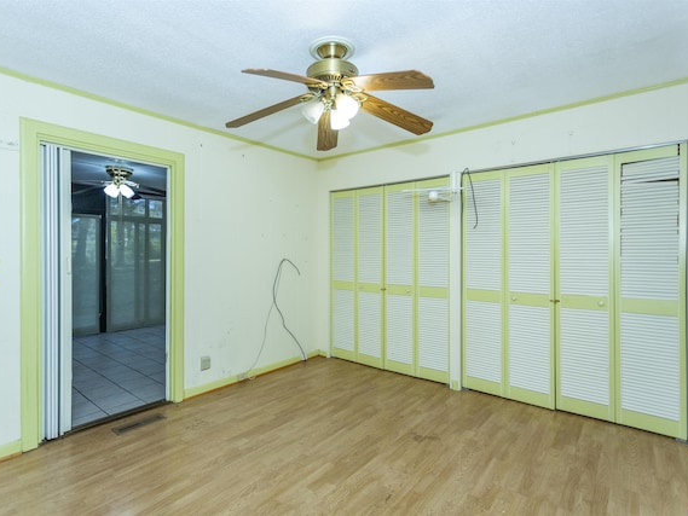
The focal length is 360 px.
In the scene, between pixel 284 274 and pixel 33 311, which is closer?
pixel 33 311

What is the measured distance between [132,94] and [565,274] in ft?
12.1

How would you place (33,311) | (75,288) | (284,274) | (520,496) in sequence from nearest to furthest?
(520,496) < (33,311) < (284,274) < (75,288)

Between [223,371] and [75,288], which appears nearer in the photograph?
[223,371]

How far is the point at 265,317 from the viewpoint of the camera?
159 inches

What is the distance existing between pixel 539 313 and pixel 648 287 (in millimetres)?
757

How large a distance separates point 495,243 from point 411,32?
6.78ft

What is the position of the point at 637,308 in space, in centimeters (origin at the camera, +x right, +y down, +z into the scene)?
(218, 38, 275)

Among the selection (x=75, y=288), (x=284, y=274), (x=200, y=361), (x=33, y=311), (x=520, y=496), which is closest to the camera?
(x=520, y=496)

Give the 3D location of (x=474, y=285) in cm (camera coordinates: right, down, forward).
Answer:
(124, 26, 349)

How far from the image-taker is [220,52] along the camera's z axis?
212 cm

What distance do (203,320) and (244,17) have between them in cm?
257

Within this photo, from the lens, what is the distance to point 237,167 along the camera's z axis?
373 cm

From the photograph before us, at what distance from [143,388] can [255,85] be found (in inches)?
117

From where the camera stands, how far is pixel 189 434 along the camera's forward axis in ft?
8.75

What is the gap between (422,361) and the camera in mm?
3833

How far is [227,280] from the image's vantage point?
3654 mm

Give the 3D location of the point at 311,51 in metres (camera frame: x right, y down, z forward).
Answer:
(-0.19, -1.17, 2.06)

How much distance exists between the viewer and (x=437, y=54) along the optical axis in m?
2.18

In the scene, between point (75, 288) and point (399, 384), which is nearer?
point (399, 384)

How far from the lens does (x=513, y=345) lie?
10.8 ft

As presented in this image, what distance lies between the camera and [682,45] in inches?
82.4

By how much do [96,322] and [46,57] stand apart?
15.9 feet
